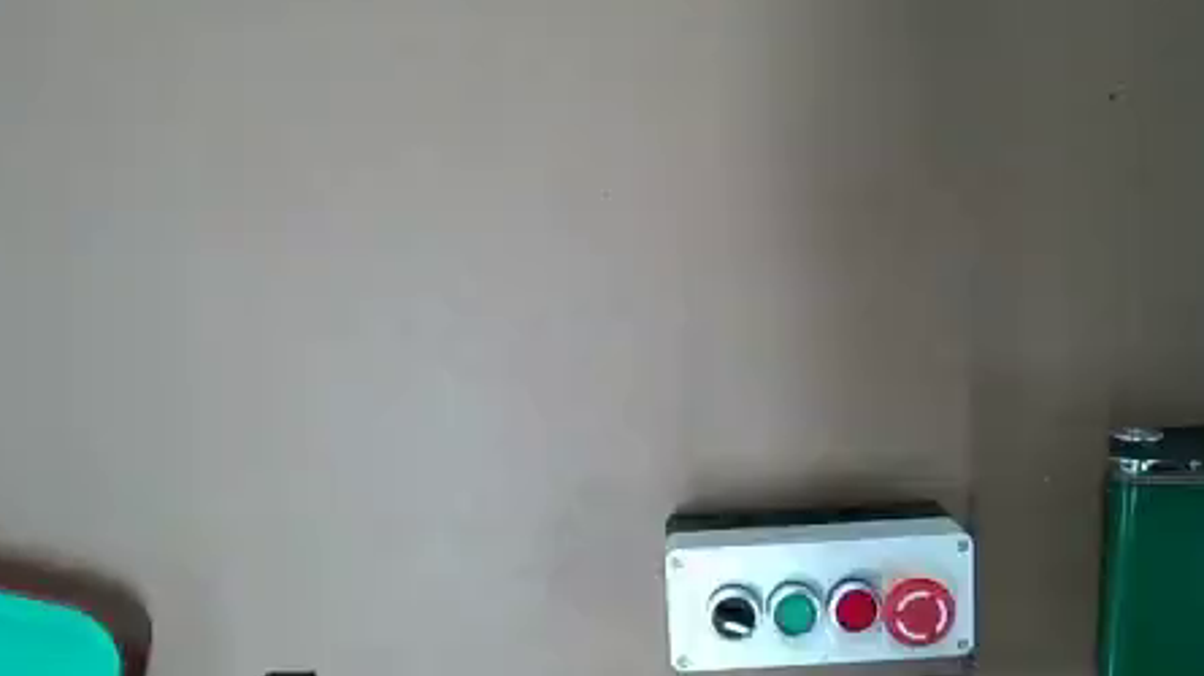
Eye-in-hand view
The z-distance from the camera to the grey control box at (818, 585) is 58 centimeters.
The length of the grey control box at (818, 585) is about 17 centimeters.
